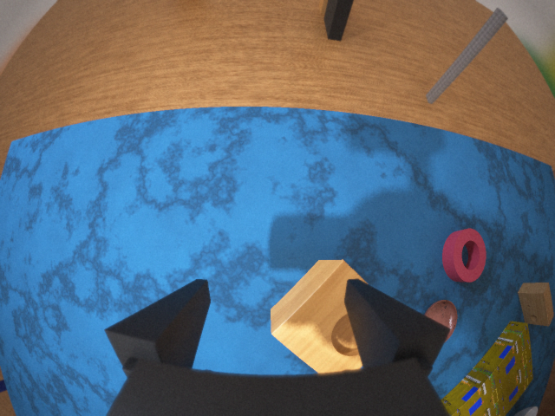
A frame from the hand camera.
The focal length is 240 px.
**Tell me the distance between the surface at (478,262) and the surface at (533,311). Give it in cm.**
17.3 cm.

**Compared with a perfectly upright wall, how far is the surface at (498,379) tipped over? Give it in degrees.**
90°.

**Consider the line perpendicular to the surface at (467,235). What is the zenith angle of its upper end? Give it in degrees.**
1°.

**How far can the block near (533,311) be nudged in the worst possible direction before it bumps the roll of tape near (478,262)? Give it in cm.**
12.7 cm.

